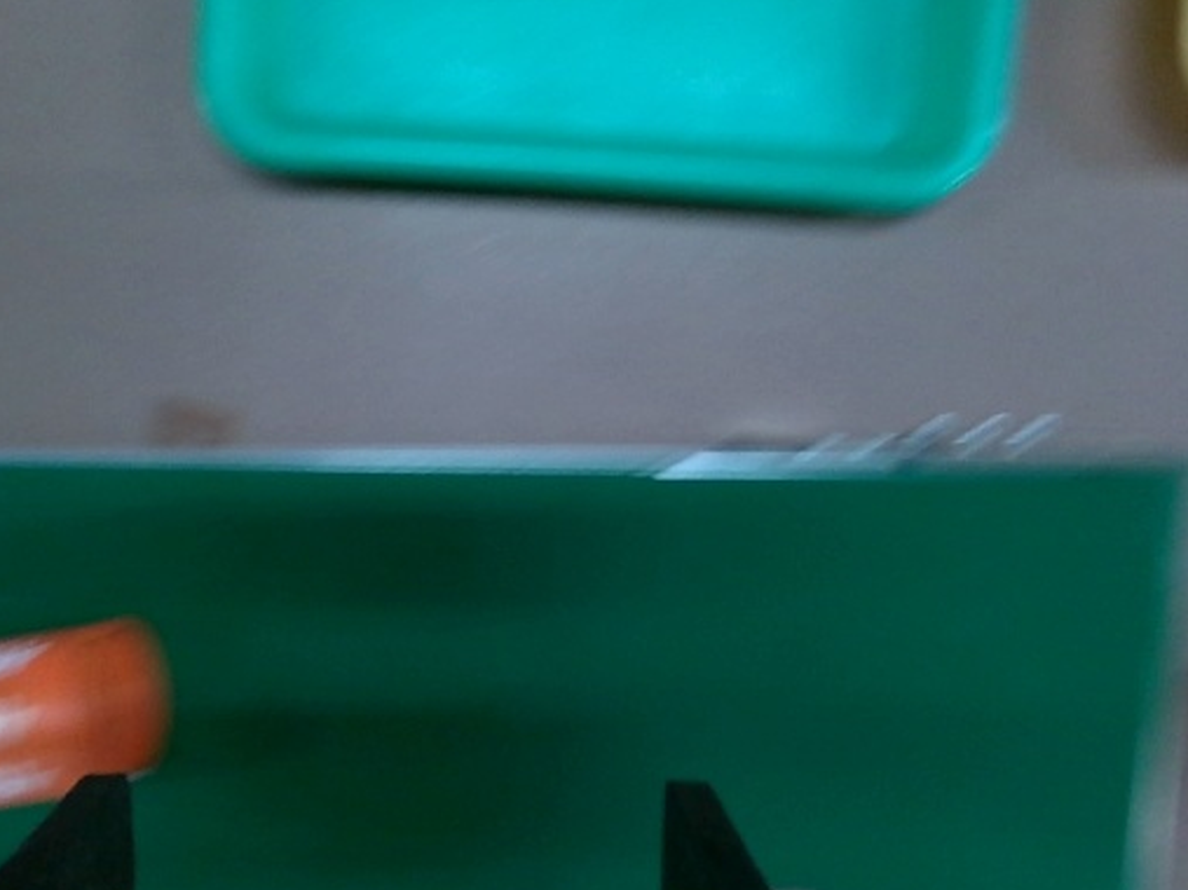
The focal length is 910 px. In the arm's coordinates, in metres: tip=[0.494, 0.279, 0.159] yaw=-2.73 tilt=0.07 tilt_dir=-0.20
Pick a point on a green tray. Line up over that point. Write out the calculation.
Green tray: pixel (451, 668)
Where the gripper would land: (441, 660)
Error right in the picture ≈ 0.003 m
Error up in the picture ≈ -0.003 m
Picture right, in the arm's axes = (cos(yaw), sin(yaw)) = (cos(-2.73), sin(-2.73)) = (-0.916, -0.400)
Picture up, in the arm's axes = (-sin(yaw), cos(yaw)) = (0.400, -0.916)
Move = error right · picture right + error up · picture up = 0.003 · (-0.916, -0.400) + (-0.003) · (0.400, -0.916) = (-0.004, 0.002) m
Target = tip + move = (0.494, 0.279) + (-0.004, 0.002) = (0.490, 0.281) m
Length of the move = √((-0.004)² + 0.002²) = 0.004 m
Lined up to begin with (within 0.02 m)? 0.004 < 0.02, so yes
